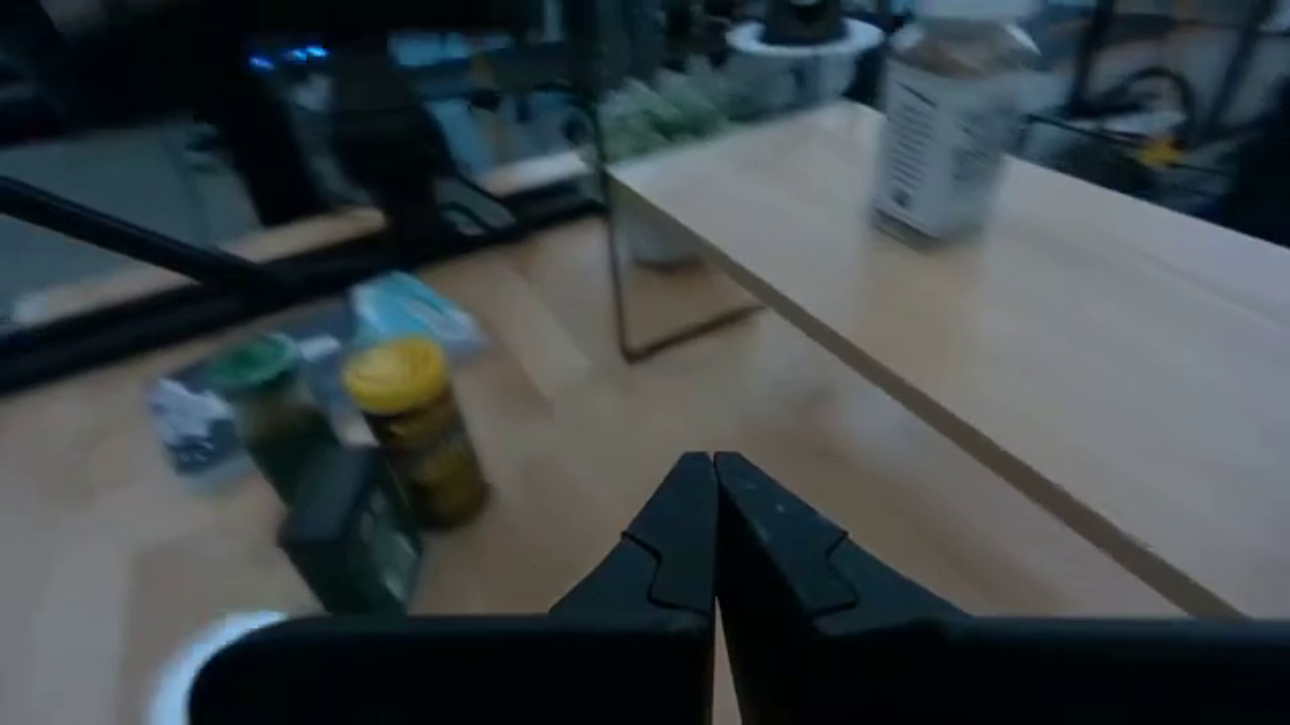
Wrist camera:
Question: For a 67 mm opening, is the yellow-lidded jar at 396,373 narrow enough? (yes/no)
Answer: yes

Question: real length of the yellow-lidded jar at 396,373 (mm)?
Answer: The span of the yellow-lidded jar at 396,373 along its longest direction is 111 mm.

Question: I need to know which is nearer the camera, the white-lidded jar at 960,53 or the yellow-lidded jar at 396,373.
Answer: In this photo, of the white-lidded jar at 960,53 and the yellow-lidded jar at 396,373, the one closer to the camera is the white-lidded jar.

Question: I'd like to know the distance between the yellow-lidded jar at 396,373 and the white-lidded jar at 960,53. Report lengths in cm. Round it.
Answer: In the real scene, the yellow-lidded jar at 396,373 and the white-lidded jar at 960,53 are separated by 27 cm, point to point.

